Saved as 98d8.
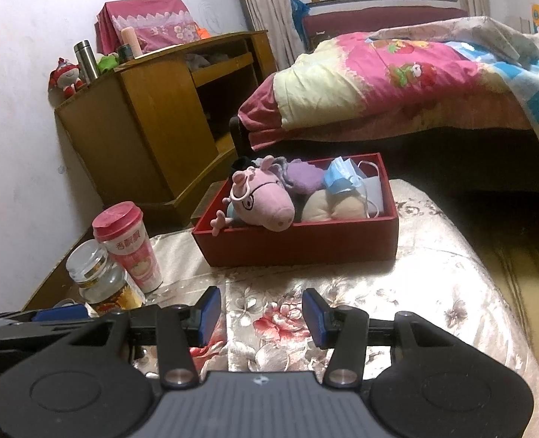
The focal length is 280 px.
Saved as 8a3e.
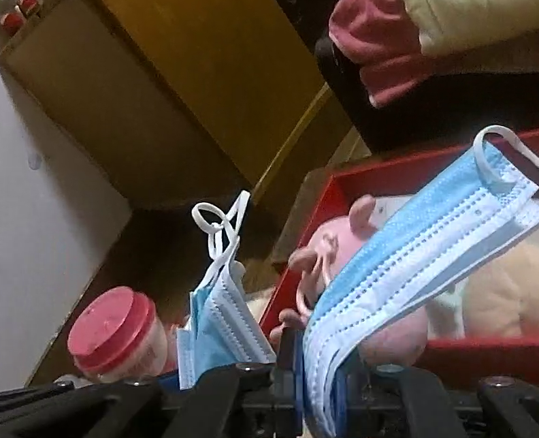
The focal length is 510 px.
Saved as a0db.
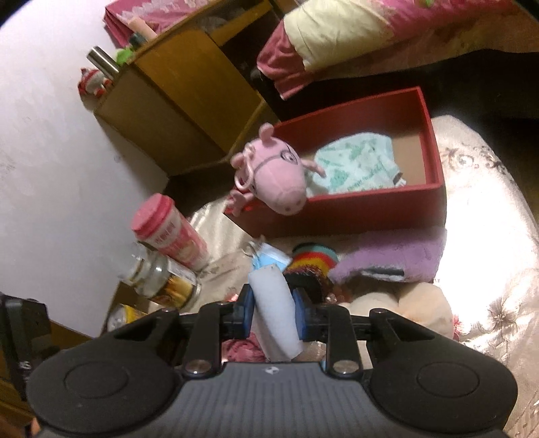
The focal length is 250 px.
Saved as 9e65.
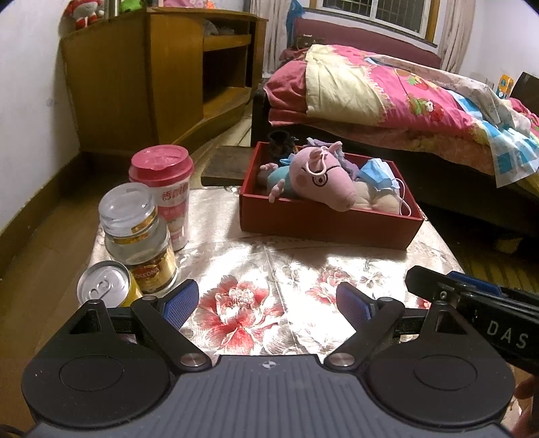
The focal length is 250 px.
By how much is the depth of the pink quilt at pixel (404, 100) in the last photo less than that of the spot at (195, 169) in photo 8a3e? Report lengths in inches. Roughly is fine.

19 inches

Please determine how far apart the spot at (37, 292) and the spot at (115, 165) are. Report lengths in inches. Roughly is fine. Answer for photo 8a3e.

13 inches

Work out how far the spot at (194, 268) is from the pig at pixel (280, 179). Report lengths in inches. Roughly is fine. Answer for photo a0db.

9 inches

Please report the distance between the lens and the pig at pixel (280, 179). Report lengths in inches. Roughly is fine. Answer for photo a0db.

9 inches

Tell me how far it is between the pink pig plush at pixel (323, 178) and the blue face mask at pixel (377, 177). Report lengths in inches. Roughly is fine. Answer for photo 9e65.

4 inches

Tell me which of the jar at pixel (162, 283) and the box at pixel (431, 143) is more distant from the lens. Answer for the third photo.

the jar

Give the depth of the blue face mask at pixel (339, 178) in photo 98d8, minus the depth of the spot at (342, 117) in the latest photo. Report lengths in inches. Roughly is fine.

-7 inches

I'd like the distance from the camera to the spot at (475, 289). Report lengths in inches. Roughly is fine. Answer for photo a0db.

7 inches

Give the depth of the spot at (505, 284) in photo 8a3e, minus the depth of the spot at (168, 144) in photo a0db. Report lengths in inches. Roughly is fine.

-25 inches

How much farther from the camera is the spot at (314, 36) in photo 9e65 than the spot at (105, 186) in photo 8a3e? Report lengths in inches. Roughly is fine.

29 inches

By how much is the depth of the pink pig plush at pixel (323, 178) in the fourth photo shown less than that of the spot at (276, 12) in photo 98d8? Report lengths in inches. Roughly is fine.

73 inches

